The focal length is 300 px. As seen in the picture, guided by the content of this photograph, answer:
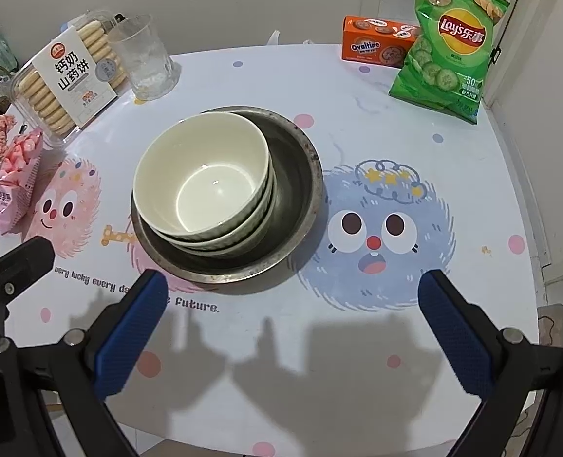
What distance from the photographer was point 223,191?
26.5 cm

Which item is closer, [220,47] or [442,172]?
[442,172]

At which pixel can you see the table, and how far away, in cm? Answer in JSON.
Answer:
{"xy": [402, 393], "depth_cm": 23.5}

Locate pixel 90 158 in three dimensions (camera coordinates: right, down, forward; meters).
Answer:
(-0.280, -0.091, 0.364)

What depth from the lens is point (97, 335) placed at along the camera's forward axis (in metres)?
0.069

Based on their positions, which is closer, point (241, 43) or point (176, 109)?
point (176, 109)

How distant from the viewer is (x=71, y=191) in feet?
1.134

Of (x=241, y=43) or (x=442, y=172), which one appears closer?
(x=442, y=172)

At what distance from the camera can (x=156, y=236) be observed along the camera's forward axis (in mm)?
260

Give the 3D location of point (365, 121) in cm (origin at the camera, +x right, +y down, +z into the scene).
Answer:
(10.5, -13.1, 34.3)

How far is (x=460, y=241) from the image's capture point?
27.9 cm

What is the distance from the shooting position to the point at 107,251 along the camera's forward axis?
12.22 inches

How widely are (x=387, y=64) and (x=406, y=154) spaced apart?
0.165 m

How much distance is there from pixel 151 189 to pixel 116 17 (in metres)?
1.014

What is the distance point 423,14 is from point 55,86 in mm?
524

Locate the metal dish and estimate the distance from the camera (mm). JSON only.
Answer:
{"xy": [294, 169], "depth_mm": 296}

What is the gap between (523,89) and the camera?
894 millimetres

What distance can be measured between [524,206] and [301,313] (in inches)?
50.02

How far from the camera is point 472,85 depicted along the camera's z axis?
0.284 m
